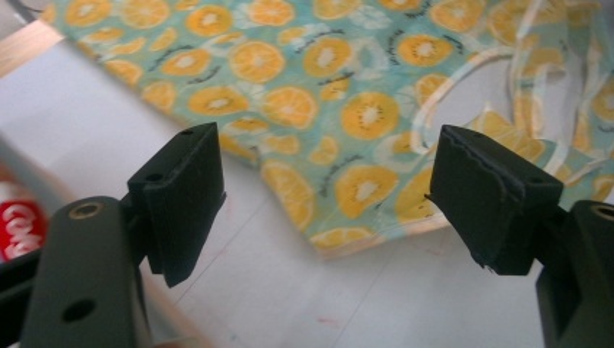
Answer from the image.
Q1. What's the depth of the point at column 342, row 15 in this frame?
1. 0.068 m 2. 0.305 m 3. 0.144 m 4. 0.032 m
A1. 2

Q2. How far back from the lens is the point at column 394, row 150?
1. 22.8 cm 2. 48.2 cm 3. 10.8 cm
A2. 1

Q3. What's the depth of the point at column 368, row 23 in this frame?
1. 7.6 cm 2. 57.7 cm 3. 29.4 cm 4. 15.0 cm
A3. 3

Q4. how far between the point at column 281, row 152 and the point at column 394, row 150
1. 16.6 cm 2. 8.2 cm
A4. 2

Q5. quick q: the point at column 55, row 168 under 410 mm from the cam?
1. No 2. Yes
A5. 2

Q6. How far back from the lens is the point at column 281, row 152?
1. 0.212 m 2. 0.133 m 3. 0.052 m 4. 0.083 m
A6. 1

